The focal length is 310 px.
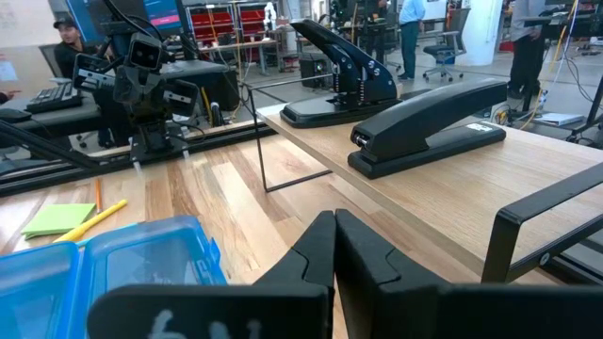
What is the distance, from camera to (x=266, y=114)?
44.9 centimetres

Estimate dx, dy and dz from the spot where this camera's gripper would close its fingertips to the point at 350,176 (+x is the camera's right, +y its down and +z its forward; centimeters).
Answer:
(2.8, -1.4, 15.4)

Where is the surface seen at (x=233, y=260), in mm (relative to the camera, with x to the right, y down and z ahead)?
(-92, 115, 391)

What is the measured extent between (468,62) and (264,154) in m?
5.138

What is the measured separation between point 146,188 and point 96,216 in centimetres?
10.7

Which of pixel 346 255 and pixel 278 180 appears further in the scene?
pixel 278 180

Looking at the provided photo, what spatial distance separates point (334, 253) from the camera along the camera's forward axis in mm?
76

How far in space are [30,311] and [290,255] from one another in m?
0.427

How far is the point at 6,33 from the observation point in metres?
3.420

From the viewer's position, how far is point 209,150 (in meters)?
0.745

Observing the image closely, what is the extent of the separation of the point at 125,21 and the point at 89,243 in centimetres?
39.5

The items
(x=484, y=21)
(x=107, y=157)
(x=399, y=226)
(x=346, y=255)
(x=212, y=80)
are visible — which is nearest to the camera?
(x=346, y=255)

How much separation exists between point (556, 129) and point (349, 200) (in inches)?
122.35

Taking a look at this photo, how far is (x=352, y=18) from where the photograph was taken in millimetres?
4493

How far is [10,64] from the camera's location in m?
3.493

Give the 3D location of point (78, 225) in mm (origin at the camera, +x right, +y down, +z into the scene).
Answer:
(-361, 87, 482)

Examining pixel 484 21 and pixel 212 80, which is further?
pixel 484 21

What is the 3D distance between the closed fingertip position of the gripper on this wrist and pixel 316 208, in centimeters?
37.7

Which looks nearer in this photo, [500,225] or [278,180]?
[500,225]

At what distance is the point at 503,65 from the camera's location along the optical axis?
4.520 metres

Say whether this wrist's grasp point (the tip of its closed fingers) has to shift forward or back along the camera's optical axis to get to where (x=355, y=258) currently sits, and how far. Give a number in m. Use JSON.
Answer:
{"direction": "back", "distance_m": 0.034}

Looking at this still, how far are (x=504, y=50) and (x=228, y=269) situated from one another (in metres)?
5.964

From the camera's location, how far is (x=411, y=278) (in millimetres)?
60

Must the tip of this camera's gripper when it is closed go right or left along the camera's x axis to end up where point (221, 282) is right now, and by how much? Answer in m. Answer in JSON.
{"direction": "left", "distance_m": 0.106}

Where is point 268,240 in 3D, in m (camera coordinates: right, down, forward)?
(-0.051, 0.096, 0.420)

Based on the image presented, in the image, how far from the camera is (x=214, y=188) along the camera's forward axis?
569mm

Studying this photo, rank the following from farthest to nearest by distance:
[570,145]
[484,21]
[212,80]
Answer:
[484,21] → [212,80] → [570,145]
